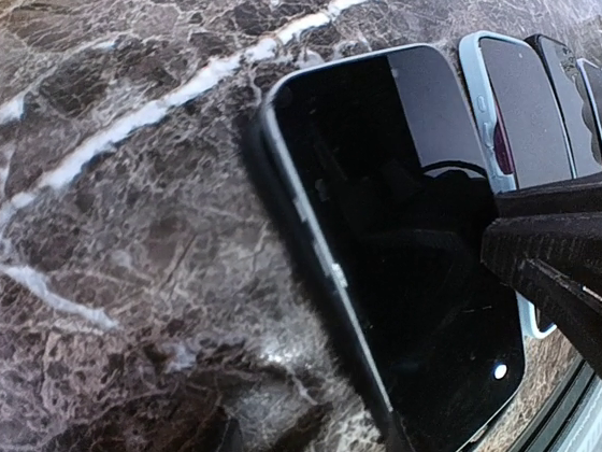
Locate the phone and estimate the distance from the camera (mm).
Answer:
(390,217), 104 mm

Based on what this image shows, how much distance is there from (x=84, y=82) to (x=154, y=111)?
0.022 meters

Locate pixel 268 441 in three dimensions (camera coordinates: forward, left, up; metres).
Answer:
(0.098, 0.010, -0.065)

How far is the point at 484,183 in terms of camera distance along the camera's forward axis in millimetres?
121

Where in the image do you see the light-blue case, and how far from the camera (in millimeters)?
(503, 109), 141 millimeters

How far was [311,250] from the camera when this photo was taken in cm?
9.9

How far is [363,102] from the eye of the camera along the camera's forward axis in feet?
0.339

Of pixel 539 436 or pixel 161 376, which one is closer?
pixel 161 376

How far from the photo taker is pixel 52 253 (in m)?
0.078

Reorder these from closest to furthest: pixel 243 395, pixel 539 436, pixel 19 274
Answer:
pixel 19 274 < pixel 243 395 < pixel 539 436

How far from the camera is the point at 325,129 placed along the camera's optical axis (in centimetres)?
9.8

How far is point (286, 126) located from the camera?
94 millimetres

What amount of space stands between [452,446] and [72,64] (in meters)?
0.178

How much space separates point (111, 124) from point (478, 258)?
0.408 feet

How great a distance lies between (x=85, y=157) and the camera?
0.273 feet

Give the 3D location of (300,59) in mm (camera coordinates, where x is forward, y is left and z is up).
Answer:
(113, 0, 55)

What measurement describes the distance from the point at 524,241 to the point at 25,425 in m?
0.152

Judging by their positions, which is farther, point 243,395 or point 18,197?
point 243,395

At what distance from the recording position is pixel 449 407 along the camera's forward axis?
114mm
